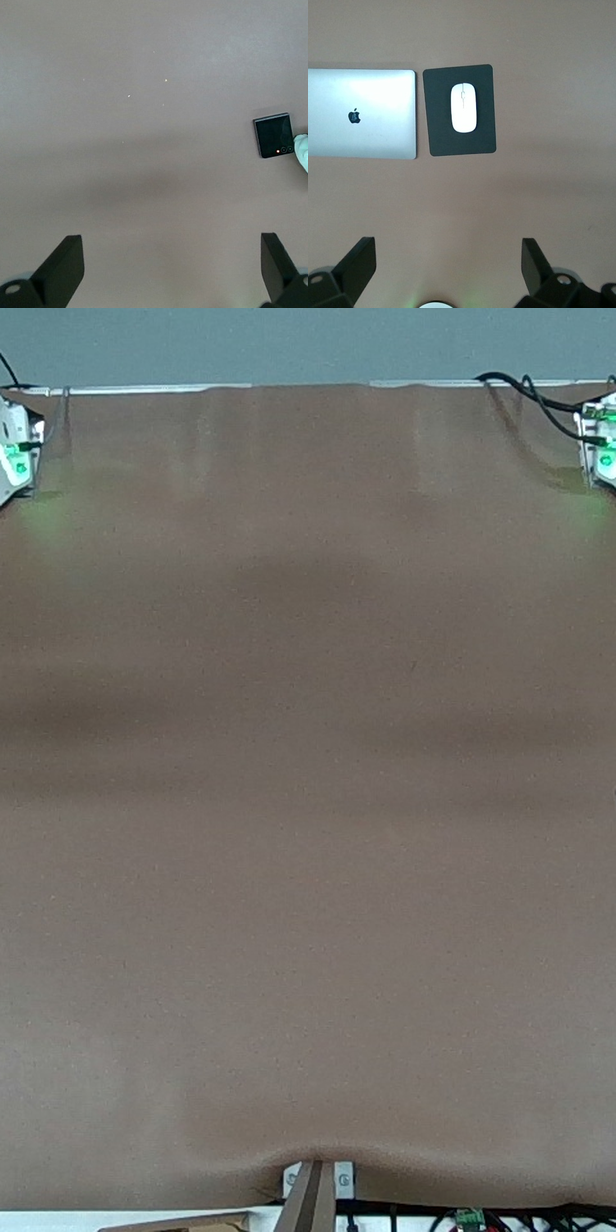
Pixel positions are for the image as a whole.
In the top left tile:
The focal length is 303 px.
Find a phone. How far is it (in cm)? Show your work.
Pixel: (274, 135)
Edges: (270, 116), (278, 155)
Apparent size = sqrt((278 - 270)^2 + (155 - 116)^2) = 40 px
True size: about 8.3 cm
Distance from the camera = focal length * true size / apparent size = 303 * 8.3 / 40 = 62.9 cm
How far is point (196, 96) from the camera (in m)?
0.616
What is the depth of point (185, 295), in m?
0.679
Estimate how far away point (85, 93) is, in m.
0.621
